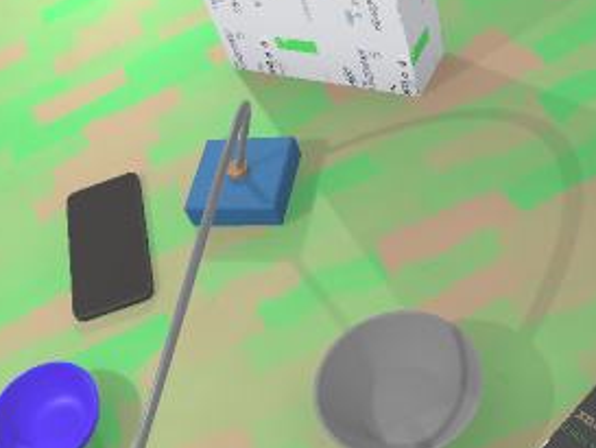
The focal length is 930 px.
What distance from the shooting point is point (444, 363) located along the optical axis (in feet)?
2.076

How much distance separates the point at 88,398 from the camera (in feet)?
2.288

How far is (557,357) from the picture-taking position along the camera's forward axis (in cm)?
62.4

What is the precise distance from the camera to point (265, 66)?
0.881m

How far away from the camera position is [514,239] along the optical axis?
0.694 metres

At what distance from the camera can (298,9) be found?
0.798 metres
